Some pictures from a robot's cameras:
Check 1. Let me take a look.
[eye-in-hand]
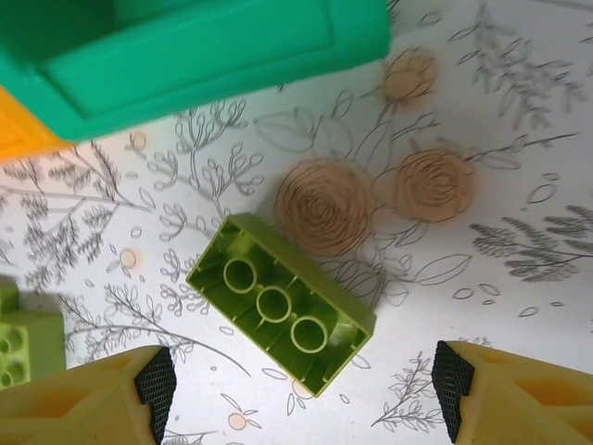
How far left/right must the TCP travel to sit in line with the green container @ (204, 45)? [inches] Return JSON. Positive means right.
{"right_in": -1.1}

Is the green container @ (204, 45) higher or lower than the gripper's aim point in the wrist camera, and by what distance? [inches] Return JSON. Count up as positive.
{"up_in": 2.9}

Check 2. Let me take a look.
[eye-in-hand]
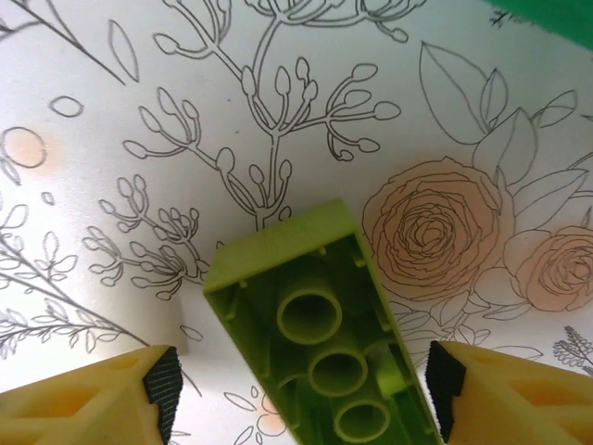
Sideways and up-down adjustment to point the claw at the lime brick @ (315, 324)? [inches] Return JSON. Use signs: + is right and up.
{"right_in": 0.1, "up_in": 0.8}

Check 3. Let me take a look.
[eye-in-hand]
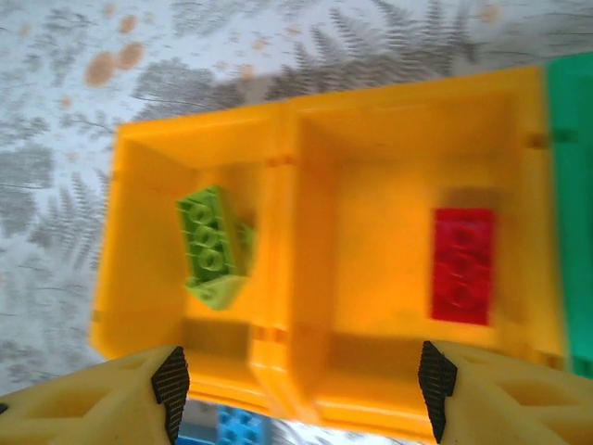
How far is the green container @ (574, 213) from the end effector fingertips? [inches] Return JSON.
{"result_in": 4.8}

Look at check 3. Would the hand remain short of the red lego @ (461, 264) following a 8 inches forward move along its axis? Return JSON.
{"result": false}

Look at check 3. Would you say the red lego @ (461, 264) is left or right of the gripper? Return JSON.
{"result": "right"}

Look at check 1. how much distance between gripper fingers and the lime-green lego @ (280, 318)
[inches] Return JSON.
{"result_in": 1.4}

